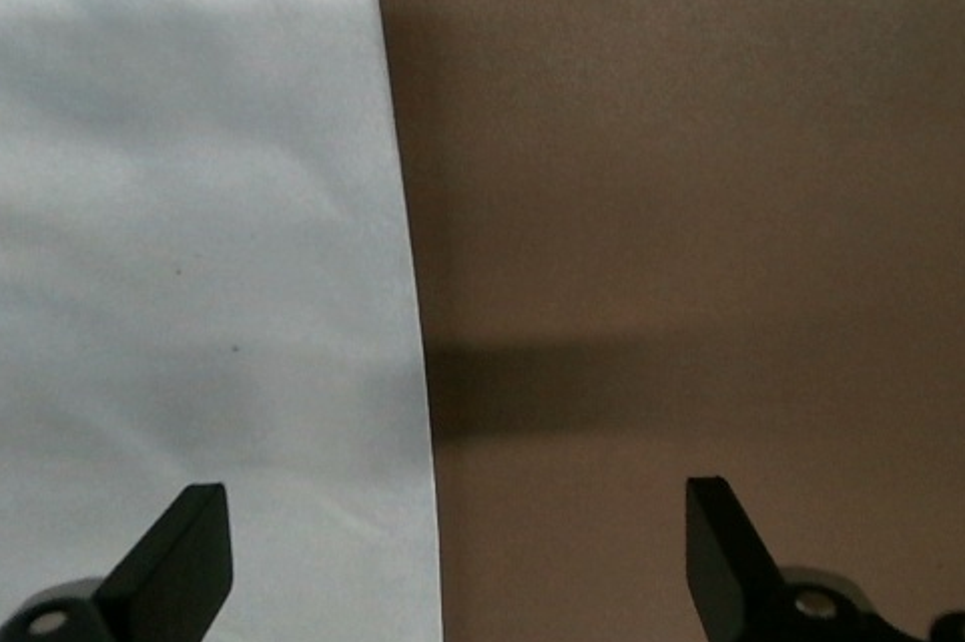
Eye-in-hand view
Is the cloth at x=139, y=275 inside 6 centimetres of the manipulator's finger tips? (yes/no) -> no
